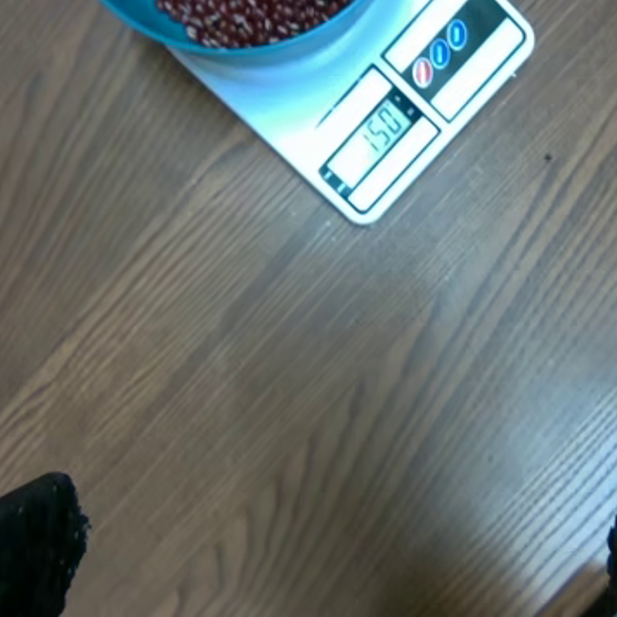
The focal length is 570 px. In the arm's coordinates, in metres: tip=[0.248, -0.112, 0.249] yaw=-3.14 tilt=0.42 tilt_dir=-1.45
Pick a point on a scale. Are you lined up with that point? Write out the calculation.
Scale: pixel (361, 106)
Going straight down, the gripper lands at: (376, 346)
Error right in the picture: about -0.011 m
Error up in the picture: about 0.142 m
Picture right, in the arm's axes = (cos(yaw), sin(yaw)) = (cos(-3.14), sin(-3.14)) = (-1.000, -0.002)
Picture up, in the arm's axes = (-sin(yaw), cos(yaw)) = (0.002, -1.000)
Move = error right * picture right + error up * picture up = -0.011 * (-1.000, -0.002) + 0.142 * (0.002, -1.000) = (0.011, -0.142) m
New position = tip + move = (0.248, -0.112) + (0.011, -0.142) = (0.259, -0.254) m
Length of the move = sqrt(0.011^2 + (-0.142)^2) = 0.142 m
Lined up (within 0.02 m)? 0.142 >= 0.02, so no
